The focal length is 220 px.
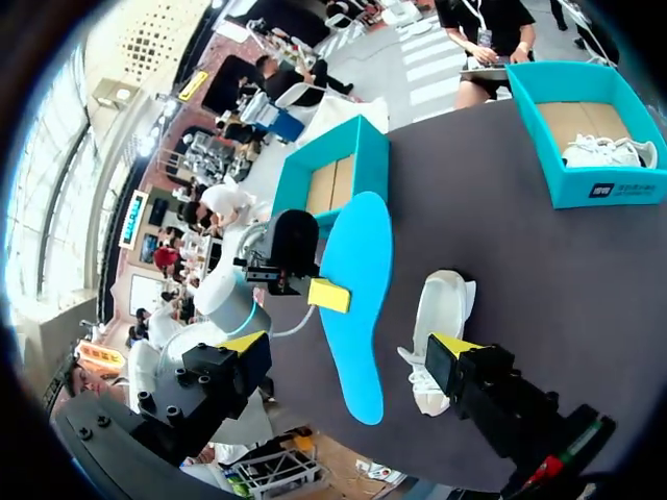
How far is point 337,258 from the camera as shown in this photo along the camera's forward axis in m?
0.22

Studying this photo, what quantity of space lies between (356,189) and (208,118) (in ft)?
23.12

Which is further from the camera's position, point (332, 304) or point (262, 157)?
point (262, 157)

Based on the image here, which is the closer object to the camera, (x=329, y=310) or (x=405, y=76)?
(x=329, y=310)

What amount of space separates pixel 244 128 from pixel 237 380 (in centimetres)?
477.5

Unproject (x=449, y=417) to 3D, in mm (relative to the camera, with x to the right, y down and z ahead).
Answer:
(212, 338, 333)

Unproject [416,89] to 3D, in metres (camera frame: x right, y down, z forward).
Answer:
(0.631, -1.562, 1.538)

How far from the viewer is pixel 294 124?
2695 mm

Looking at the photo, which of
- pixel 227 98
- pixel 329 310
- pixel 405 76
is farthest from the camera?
pixel 227 98

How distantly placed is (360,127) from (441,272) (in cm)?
40.6

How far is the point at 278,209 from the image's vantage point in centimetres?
71.6

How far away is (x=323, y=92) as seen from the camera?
178.7 cm

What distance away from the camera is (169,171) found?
459.7 centimetres

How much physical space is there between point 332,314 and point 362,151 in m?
0.42

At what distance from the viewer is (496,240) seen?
36.4 centimetres

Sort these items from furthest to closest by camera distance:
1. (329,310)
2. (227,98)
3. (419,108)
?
(227,98) → (419,108) → (329,310)

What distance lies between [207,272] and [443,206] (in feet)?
8.14

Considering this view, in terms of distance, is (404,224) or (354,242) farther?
(404,224)

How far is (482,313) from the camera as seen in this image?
1.174ft

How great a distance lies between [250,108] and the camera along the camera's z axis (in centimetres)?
219.6

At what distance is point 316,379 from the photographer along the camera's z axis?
59.8cm

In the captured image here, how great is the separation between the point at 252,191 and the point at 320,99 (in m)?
2.17

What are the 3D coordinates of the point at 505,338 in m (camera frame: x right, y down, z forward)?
(0.294, 0.153, 0.312)
